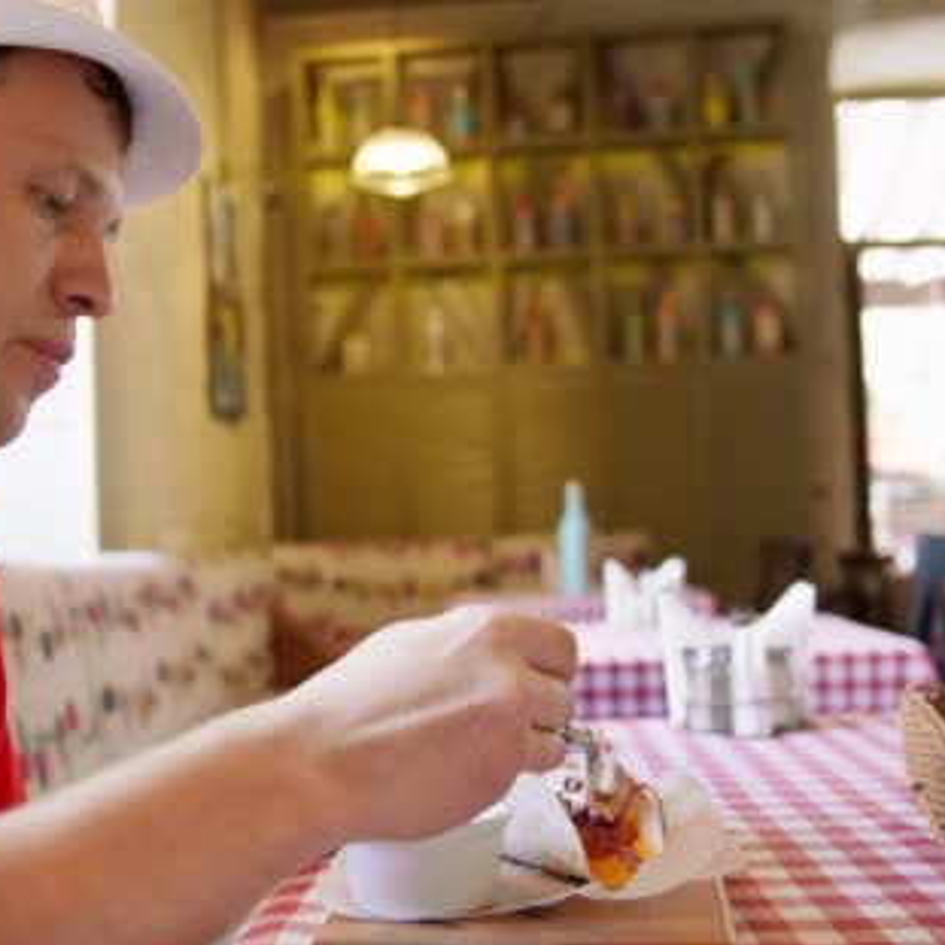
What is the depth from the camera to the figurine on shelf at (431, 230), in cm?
657.0
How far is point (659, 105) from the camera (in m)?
6.395
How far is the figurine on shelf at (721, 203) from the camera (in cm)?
641.0
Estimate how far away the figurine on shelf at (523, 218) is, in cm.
646.9
